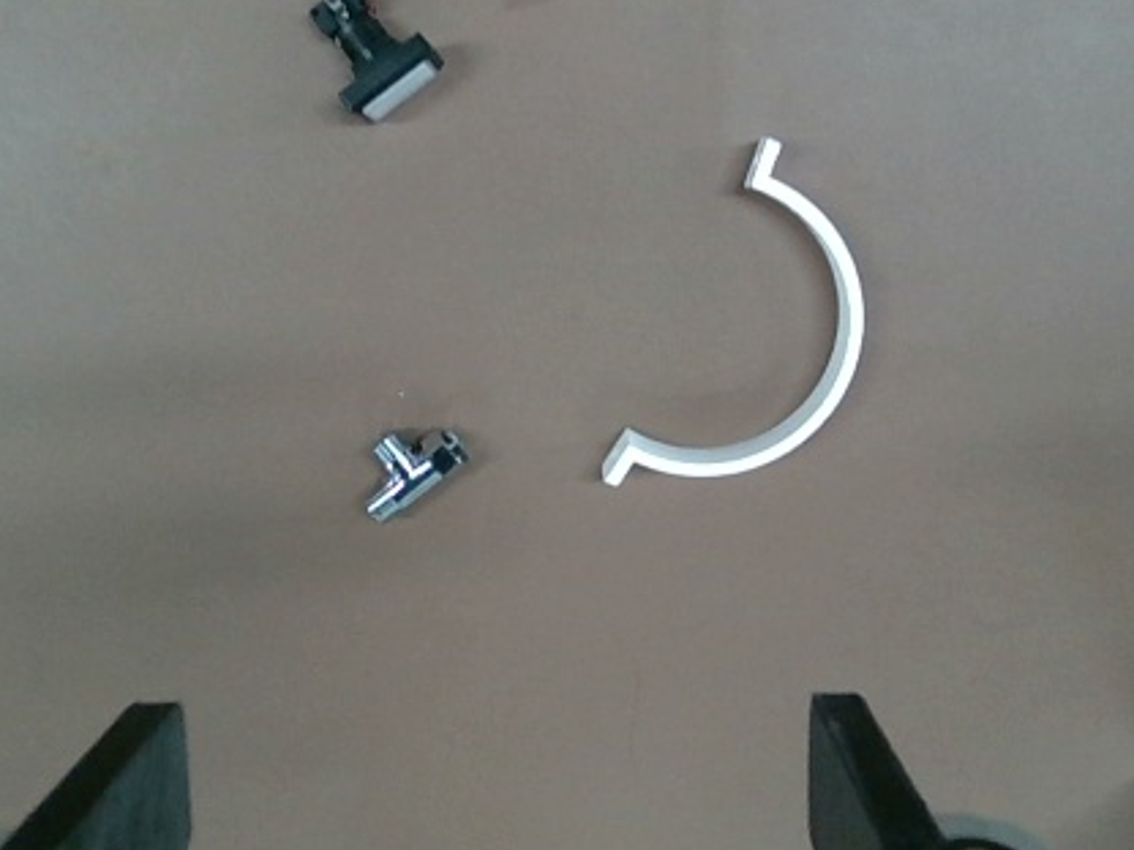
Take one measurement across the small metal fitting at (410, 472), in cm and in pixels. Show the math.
Physical span ≈ 3.8 cm
Endpoints: (383, 436), (427, 494)
Span in pixels = √((427 − 383)² + (494 − 436)²) = 73 px
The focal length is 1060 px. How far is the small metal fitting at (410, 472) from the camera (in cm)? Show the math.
Distance = focal length × physical span ÷ span in pixels = 1060 × 3.8 ÷ 73 = 55.2 cm
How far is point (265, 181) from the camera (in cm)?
54.1
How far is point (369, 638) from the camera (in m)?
0.577
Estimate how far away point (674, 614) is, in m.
0.576
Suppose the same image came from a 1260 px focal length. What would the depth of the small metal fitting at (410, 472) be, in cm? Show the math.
Distance = focal length × physical span ÷ span in pixels = 1260 × 3.8 ÷ 73 = 65.6 cm
